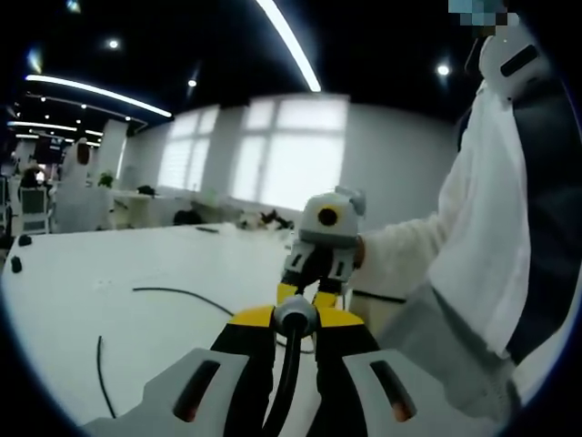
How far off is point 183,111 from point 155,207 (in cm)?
223.8

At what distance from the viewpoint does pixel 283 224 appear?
187.8cm

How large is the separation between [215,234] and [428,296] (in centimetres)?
125.9

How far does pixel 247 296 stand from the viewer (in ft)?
1.790

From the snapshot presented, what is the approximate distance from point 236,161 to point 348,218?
113.66 inches

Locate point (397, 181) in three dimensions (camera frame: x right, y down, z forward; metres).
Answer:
(1.297, -0.474, 2.109)

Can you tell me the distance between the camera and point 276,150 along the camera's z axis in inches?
102.49

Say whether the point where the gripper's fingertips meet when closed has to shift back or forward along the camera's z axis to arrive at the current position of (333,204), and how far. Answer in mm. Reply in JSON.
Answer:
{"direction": "forward", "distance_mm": 111}

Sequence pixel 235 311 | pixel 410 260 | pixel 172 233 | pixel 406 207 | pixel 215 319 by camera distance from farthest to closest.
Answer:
pixel 406 207, pixel 172 233, pixel 235 311, pixel 215 319, pixel 410 260

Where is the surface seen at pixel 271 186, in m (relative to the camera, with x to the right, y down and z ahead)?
(-0.308, -0.470, 2.653)

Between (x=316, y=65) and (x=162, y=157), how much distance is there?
3.602 meters

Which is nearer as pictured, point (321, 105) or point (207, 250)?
point (207, 250)

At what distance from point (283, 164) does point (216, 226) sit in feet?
4.743

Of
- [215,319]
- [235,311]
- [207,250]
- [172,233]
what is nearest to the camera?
[215,319]

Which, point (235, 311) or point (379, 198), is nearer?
point (235, 311)

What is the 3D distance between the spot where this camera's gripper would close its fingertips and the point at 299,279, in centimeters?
9.0

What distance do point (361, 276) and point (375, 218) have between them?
6.987 ft

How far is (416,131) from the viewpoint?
1.960 metres

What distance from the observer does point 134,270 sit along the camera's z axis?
462 millimetres

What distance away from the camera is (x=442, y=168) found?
1871 mm

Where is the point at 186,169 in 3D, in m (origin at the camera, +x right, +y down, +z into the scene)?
(-2.011, -0.943, 3.147)

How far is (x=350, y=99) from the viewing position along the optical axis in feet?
7.283

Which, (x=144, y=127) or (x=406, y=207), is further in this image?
(x=144, y=127)

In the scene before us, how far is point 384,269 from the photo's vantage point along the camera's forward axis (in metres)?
0.294

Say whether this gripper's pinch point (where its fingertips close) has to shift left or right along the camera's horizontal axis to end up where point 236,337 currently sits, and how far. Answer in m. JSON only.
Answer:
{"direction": "left", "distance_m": 0.029}

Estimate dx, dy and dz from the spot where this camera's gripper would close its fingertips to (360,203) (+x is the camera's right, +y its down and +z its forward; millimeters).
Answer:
(86, -80, 130)

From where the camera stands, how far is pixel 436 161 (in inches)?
74.47
